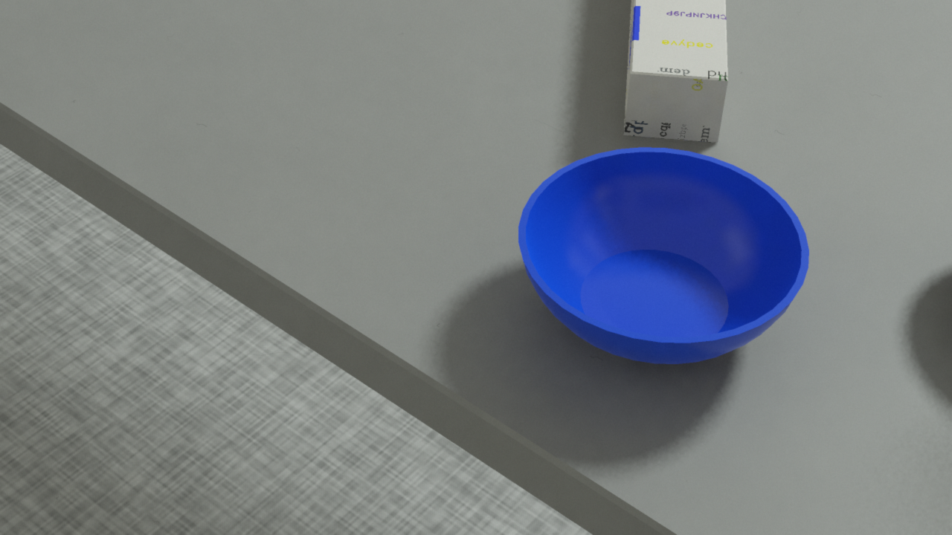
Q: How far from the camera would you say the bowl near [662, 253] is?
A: 0.62 m
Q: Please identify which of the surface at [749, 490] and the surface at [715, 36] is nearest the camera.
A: The surface at [749, 490]
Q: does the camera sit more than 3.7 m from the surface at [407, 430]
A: No
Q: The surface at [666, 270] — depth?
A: 0.62 m
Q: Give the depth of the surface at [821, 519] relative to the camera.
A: 0.53 m
